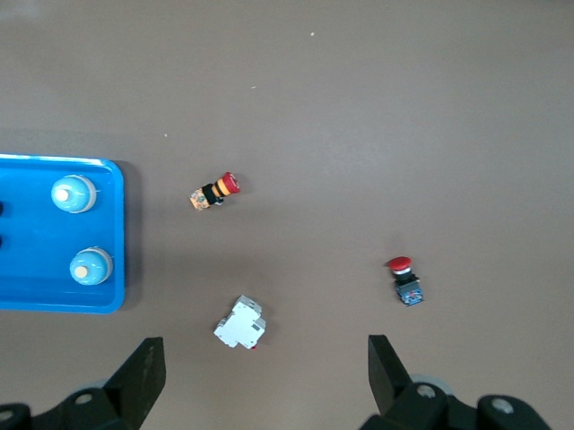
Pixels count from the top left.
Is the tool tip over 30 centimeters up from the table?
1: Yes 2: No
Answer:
1: Yes
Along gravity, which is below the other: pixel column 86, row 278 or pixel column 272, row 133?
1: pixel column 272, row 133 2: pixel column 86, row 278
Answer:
1: pixel column 272, row 133
